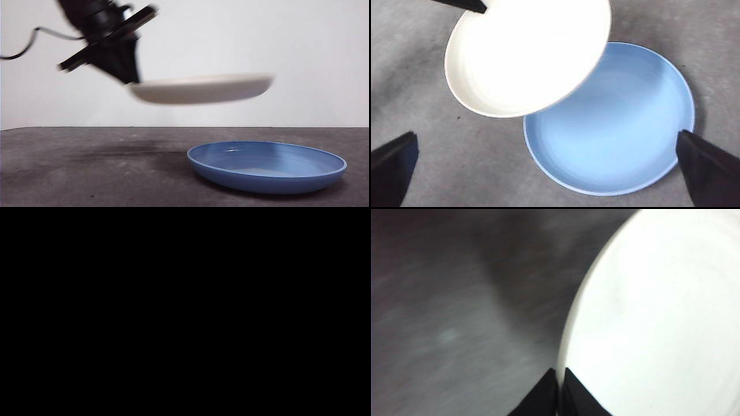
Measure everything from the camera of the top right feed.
what's the side-to-side gap from the fingers to the blue plate at pixel (x=618, y=130)
I need it in cm.
right: 8.5

what's the side-to-side gap from the fingers to the white plate at pixel (x=529, y=38)
I need it in cm.
left: 2.1

how far do I still have to push forward to be even with the white plate at pixel (x=529, y=38)
I need it in cm. Leave out the unit.
28.3

What distance along the pointing axis separates the jaws from the blue plate at pixel (x=618, y=130) (cm)? Leave out the unit.
25.3

